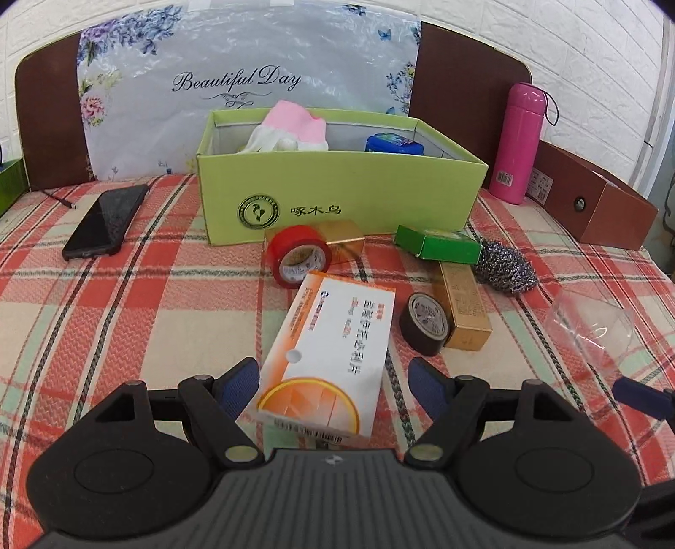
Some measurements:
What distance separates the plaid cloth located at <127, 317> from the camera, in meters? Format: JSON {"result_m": 0.198}
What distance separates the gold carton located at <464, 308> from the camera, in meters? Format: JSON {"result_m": 0.216}
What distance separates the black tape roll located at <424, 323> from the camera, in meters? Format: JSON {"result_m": 0.205}
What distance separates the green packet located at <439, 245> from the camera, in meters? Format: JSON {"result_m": 0.251}
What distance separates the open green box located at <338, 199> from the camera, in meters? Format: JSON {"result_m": 0.267}
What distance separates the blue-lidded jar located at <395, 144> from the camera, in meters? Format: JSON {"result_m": 0.326}
